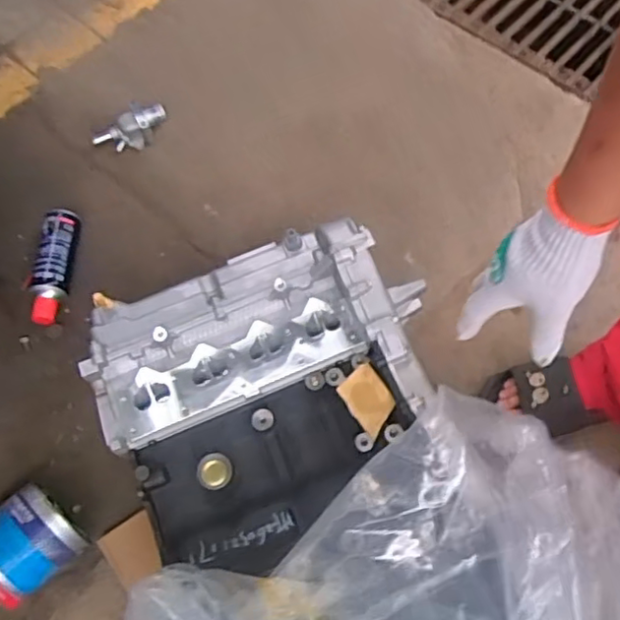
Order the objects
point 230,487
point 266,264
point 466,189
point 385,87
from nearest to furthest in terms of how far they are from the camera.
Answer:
point 230,487
point 266,264
point 466,189
point 385,87

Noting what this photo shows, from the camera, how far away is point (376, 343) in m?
0.764

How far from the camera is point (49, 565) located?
0.803m

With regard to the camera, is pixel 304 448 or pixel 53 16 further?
pixel 53 16

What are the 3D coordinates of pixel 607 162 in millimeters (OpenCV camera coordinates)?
(201, -99, 429)

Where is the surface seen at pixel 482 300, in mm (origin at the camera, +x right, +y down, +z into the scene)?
(155, -8, 573)

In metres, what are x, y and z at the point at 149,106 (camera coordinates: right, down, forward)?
(-0.290, -0.366, 1.147)

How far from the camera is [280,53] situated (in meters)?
1.286

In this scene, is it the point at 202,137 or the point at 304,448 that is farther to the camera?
the point at 202,137

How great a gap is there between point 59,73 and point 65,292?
19.29 inches

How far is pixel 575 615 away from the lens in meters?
0.592

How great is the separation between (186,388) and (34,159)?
0.649m

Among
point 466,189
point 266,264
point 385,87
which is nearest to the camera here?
point 266,264

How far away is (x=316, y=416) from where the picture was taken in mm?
761

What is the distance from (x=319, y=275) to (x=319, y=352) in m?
0.099

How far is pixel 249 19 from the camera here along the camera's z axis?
1.322 meters

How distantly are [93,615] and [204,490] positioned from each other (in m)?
0.282

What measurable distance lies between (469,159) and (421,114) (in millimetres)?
153

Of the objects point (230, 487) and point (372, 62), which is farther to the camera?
point (372, 62)

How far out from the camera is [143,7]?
1.327 metres

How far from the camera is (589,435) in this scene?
3.094 ft

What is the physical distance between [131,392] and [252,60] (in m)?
0.798

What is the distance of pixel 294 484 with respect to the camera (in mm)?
737
